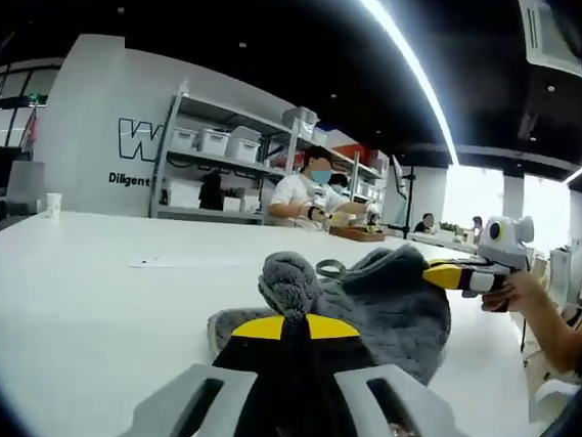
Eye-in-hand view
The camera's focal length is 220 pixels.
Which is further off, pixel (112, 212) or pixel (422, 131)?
pixel (422, 131)

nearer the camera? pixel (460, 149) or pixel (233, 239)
pixel (233, 239)

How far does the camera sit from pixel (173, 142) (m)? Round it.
1.9 m

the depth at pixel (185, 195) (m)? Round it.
2.2 m

